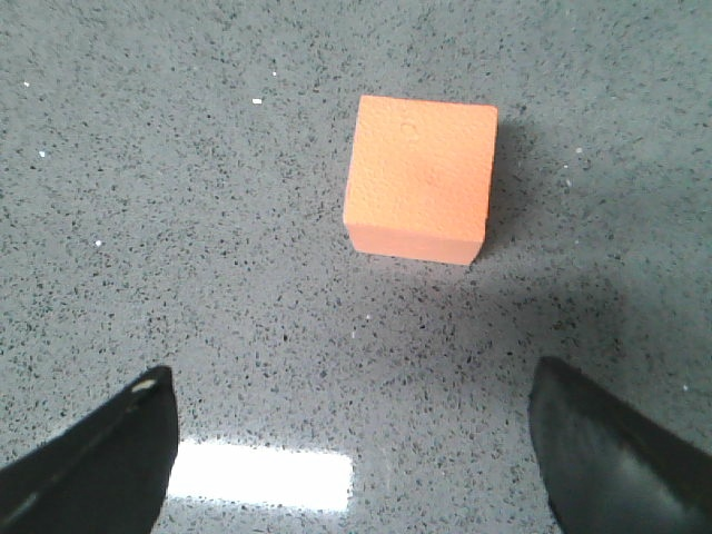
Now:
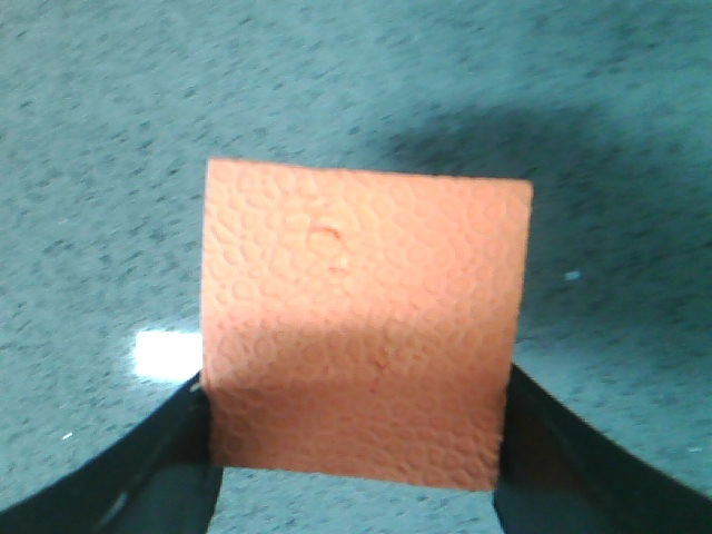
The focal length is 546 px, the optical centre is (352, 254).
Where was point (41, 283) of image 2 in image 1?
out of view
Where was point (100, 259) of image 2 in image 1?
out of view
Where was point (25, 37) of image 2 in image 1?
out of view
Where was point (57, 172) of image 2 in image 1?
out of view
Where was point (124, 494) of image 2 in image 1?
on the gripper
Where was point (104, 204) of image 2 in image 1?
out of view
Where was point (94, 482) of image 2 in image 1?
on the gripper
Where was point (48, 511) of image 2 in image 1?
on the gripper
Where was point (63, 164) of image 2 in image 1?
out of view
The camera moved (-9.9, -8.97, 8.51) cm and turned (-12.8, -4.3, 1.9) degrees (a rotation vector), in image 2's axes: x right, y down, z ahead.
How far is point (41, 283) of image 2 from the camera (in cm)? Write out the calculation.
Match in image 1: out of view, so can't triangulate
Depth by eye ≈ 24.1 cm
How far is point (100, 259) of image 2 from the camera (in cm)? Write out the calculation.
Match in image 1: out of view, so can't triangulate
Depth by eye ≈ 23.6 cm
